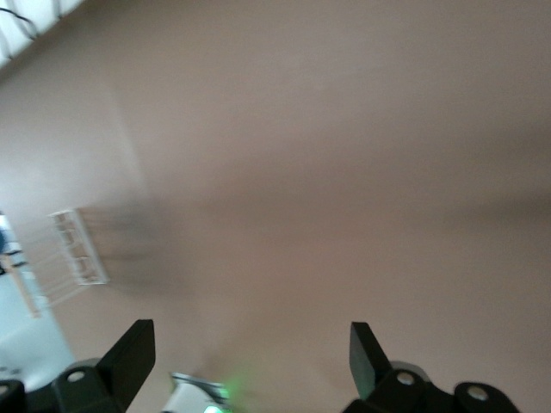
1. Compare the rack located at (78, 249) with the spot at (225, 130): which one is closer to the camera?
the spot at (225, 130)
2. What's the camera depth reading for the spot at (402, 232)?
approximately 50.6 cm
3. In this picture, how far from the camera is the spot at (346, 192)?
approximately 52.9 cm
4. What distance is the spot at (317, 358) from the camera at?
approximately 67.5 cm
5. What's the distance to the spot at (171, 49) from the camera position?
approximately 59.7 cm
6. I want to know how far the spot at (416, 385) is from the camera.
approximately 10.0 cm
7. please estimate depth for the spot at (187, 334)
approximately 86.7 cm
